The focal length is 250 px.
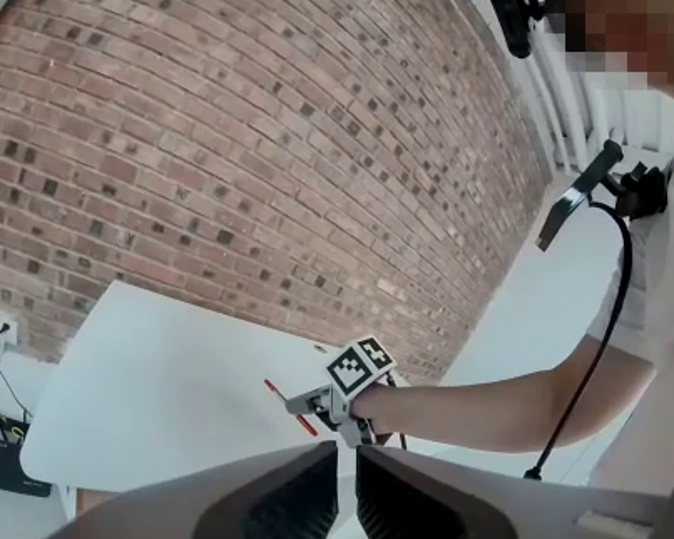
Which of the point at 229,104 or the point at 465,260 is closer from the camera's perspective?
the point at 229,104

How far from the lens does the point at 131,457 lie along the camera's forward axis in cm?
21.2

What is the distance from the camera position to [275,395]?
0.54m

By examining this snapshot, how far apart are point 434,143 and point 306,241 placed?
71.4 centimetres

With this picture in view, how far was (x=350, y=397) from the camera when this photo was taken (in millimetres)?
313

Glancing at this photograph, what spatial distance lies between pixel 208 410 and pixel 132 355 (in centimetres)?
18.8

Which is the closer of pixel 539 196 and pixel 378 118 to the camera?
pixel 378 118

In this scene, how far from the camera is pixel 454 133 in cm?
108.5

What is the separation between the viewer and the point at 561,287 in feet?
4.52

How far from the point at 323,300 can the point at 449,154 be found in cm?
88.4

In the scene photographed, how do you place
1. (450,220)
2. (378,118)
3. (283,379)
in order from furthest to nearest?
(450,220) → (378,118) → (283,379)

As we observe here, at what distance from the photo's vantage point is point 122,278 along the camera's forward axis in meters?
0.64

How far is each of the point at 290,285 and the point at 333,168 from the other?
444 mm

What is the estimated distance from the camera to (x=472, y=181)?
123.2cm

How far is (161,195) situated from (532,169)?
212.6 cm

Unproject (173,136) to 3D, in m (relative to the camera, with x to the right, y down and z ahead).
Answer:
(-0.455, -0.392, 0.628)

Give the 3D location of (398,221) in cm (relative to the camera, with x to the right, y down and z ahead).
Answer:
(26.3, -21.0, 108.0)

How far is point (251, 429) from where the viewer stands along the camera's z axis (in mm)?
393

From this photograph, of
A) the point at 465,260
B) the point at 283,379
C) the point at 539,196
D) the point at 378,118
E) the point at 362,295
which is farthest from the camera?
the point at 539,196

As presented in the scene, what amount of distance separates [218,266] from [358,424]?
2.195 feet

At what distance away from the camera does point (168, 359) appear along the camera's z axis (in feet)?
1.47

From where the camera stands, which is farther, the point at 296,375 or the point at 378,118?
the point at 378,118

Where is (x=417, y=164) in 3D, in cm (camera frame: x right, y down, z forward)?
(33.4, -45.2, 104.0)
